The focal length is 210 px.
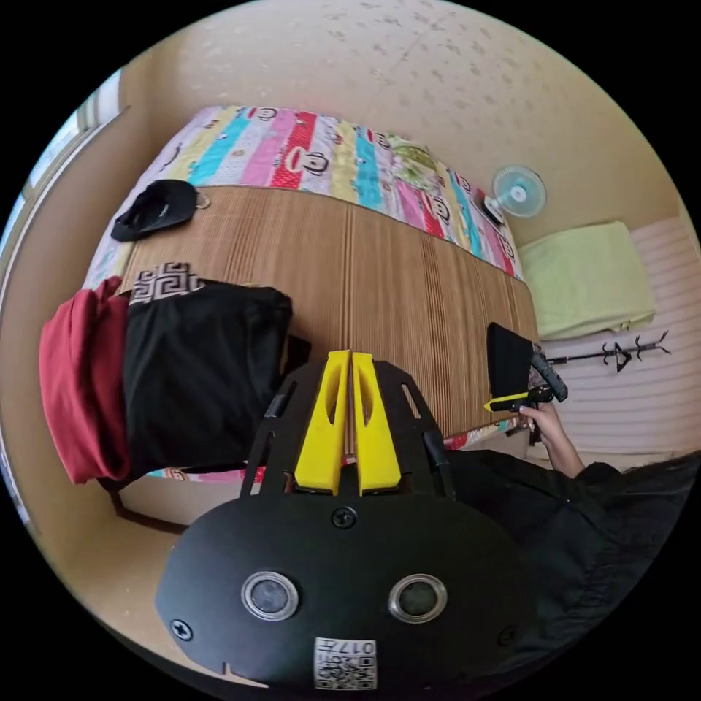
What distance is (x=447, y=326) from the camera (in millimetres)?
838

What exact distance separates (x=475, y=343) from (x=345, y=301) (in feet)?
2.20

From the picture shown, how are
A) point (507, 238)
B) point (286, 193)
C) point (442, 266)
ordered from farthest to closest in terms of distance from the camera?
1. point (507, 238)
2. point (442, 266)
3. point (286, 193)

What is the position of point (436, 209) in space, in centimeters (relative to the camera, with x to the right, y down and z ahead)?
(47.3, -85.5, 95.3)

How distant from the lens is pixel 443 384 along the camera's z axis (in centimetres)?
79.5

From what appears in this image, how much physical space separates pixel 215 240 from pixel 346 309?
508mm

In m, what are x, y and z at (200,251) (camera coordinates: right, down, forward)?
(-0.498, -0.342, 0.497)

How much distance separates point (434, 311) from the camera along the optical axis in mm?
820

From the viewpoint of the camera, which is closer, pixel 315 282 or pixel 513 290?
pixel 315 282

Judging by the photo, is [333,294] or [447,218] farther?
[447,218]

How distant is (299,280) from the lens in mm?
614

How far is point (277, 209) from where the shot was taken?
1.976 feet

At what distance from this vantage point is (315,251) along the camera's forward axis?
64.5cm

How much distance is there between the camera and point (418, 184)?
0.93 m

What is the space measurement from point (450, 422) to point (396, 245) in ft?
2.58

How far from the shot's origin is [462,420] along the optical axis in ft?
2.69

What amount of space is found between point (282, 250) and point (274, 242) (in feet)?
0.15

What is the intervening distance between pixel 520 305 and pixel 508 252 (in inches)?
18.43

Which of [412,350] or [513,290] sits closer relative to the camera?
[412,350]

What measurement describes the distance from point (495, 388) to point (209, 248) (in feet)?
4.44

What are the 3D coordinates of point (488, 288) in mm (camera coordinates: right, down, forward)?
(783, -407, 1015)

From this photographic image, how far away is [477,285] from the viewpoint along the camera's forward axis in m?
0.97

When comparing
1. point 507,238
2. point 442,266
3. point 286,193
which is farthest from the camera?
point 507,238
